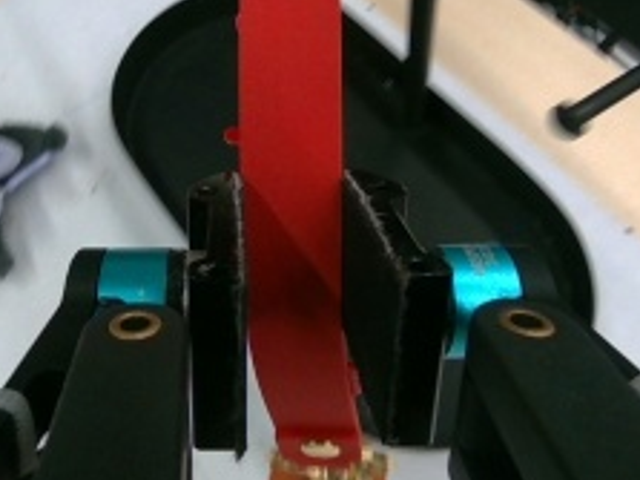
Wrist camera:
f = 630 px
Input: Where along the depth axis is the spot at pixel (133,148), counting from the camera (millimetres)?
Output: 356
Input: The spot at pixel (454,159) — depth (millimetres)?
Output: 352
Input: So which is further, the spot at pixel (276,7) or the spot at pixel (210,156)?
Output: spot at pixel (210,156)
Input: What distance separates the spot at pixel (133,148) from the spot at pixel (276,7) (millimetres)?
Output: 285
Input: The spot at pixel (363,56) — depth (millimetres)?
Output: 377
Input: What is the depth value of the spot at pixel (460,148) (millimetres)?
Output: 350
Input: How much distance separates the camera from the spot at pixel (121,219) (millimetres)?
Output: 350
